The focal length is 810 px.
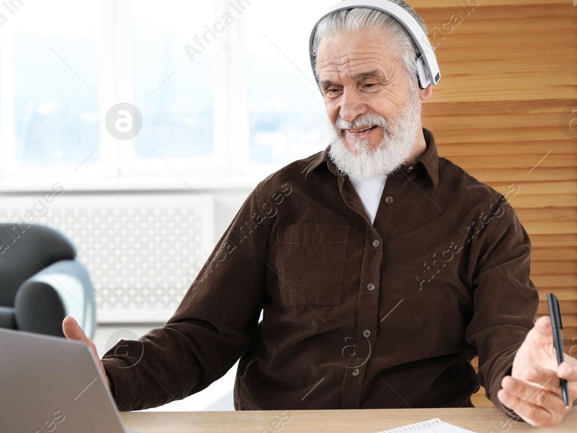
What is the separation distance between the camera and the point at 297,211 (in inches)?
62.5

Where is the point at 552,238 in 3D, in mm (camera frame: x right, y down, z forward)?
(703, 59, 2204)

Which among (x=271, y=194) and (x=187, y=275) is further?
(x=187, y=275)

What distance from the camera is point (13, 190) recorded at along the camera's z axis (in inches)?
188

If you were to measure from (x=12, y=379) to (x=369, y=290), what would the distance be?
2.56 feet

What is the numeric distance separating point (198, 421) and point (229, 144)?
154 inches

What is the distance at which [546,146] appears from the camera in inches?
87.0

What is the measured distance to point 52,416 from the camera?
0.81m

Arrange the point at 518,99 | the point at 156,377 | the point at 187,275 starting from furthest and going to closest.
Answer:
the point at 187,275 > the point at 518,99 > the point at 156,377

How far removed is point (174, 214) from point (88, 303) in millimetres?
1147

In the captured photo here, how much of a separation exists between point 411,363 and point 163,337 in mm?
447

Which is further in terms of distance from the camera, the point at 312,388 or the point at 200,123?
the point at 200,123

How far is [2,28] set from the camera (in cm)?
495

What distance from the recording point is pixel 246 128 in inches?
196

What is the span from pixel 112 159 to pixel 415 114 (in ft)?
11.6

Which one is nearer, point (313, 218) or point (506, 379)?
point (506, 379)

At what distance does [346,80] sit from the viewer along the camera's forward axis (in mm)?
1586

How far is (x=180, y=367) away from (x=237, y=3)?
3.76 meters

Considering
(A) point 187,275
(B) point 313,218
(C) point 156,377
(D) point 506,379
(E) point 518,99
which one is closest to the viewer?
(D) point 506,379

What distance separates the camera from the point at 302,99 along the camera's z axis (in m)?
4.96

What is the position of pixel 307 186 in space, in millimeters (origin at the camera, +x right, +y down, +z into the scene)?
(38, -61, 1628)

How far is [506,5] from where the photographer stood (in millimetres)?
2191

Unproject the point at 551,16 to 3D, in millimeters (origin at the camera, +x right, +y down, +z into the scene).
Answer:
(692, -527, 2192)
